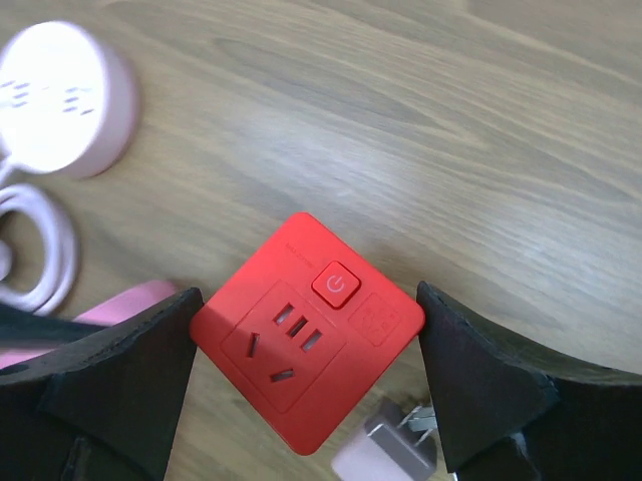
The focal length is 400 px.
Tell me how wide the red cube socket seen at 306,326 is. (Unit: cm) Approx. 5.8cm
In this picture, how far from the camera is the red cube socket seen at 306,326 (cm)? Approx. 12.7cm
